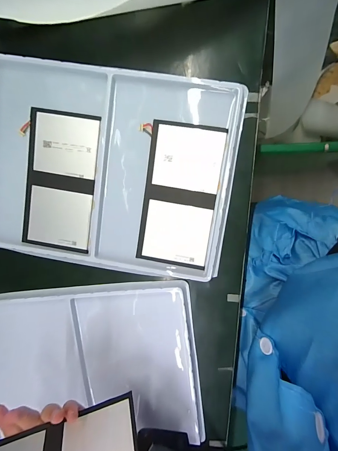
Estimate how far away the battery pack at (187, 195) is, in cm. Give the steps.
Endpoints: (192, 124), (171, 264)
Actual size ~ 17.7 cm
Size in the image = sqrt((192 - 171)**2 + (264 - 124)**2) = 142 px
Focal length ~ 250 px
Depth = focal length * actual size / size in the image = 250 * 17.7 / 142 = 31.2 cm
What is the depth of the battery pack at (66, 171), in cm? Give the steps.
Endpoints: (65, 112), (53, 247)
Actual size ~ 17.7 cm
Size in the image = sqrt((65 - 53)**2 + (247 - 112)**2) = 136 px
Depth = focal length * actual size / size in the image = 250 * 17.7 / 136 = 32.5 cm
